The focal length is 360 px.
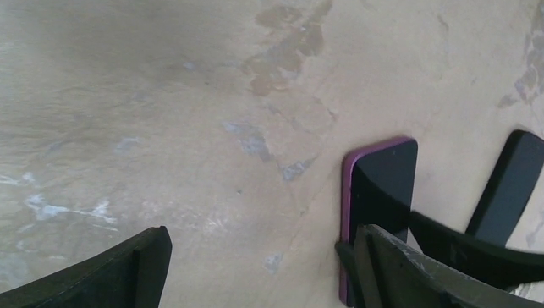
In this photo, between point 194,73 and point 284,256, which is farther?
point 284,256

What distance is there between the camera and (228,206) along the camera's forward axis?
22.8 centimetres

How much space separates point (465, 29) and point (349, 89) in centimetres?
12.3

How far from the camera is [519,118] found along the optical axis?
368mm

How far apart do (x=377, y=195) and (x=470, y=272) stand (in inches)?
3.61

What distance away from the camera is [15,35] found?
0.155 meters

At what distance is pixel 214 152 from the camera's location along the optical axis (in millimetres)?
213

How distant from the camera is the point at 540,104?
0.383 meters

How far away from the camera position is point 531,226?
0.464 m

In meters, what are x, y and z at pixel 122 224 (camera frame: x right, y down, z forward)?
(-0.081, 0.039, 0.198)

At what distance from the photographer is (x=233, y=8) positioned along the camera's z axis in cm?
19.5

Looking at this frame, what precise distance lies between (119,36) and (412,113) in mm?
215

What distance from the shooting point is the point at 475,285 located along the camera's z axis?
82 millimetres

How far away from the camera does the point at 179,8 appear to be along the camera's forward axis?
0.599ft

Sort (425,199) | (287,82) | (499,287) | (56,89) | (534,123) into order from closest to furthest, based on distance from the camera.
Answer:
(56,89), (287,82), (499,287), (425,199), (534,123)

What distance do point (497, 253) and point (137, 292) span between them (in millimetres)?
247

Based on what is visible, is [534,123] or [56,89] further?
[534,123]

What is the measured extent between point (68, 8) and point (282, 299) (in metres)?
0.229

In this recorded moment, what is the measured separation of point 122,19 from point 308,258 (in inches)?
7.90

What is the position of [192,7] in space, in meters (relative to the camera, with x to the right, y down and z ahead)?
(-0.039, -0.073, 0.185)

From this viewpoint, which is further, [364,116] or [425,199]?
[425,199]

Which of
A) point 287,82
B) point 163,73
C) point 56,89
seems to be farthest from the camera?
point 287,82

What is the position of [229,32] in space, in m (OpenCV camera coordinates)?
(-0.022, -0.065, 0.198)
